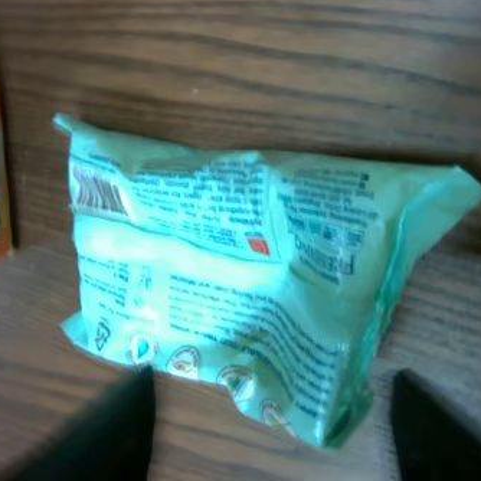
Operator: State the up/down offset of the black-and-white barcode located at (x=100, y=193) from the gripper's pointing line in the gripper frame. I need it in cm. Tell me briefly.
Robot: Jog 2.1 cm up.
Operator: What's the along-axis gap between the gripper tips and the black-and-white barcode located at (x=100, y=193), in cm? Tell me briefly.
Robot: About 5.7 cm.
Operator: Is the packet located at (x=249, y=249) at a distance of less than 6.2 cm from the tips of the gripper fingers? Write 1 for yes and 0 for no.
Robot: 1
Operator: how far sideways is the black-and-white barcode located at (x=100, y=193) from the tool tip
I need it in cm. Tell me briefly.
Robot: That's 5.3 cm left.
